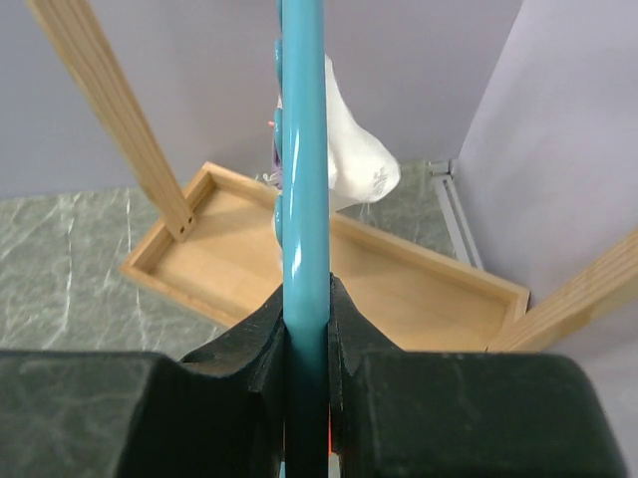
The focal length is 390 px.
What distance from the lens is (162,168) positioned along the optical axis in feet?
1.781

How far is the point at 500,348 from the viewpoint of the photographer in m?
0.492

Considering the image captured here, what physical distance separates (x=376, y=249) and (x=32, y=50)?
54.8 centimetres

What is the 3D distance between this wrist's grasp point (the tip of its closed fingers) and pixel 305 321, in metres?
0.046

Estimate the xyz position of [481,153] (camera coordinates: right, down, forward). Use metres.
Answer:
(0.266, -0.142, 0.668)

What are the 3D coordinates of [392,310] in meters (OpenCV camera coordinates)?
(0.101, 0.113, 0.603)

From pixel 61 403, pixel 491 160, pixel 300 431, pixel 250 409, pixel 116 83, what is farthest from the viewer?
pixel 491 160

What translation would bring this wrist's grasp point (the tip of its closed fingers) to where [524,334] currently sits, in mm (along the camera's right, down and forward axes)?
(222, 88, 276)

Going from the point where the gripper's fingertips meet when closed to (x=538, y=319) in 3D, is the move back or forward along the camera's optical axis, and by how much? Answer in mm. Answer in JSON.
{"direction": "forward", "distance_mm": 253}

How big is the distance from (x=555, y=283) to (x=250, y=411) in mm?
552

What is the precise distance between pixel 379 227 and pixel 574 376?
65.8cm

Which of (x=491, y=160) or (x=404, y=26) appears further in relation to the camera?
(x=491, y=160)

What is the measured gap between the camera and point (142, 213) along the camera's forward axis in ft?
2.289

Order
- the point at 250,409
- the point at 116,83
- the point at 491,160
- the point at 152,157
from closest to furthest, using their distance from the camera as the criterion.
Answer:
the point at 250,409 → the point at 116,83 → the point at 152,157 → the point at 491,160

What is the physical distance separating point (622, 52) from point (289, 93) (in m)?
0.420

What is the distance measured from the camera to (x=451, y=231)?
0.685 meters

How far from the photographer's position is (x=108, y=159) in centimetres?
67.1

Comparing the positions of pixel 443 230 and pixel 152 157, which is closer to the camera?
pixel 152 157

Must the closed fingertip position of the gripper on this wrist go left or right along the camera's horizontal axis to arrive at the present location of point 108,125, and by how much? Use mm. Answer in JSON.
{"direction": "left", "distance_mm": 242}

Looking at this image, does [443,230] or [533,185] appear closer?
[533,185]

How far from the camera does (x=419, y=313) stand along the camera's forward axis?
601 mm

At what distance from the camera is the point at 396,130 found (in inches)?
27.37

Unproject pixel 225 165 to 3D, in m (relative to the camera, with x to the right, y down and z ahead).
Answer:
(-0.184, -0.130, 0.717)

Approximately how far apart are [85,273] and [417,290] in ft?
1.773

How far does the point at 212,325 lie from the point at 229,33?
16.27 inches

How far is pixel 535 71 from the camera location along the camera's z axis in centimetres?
50.5

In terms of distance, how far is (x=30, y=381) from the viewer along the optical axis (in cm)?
3.3
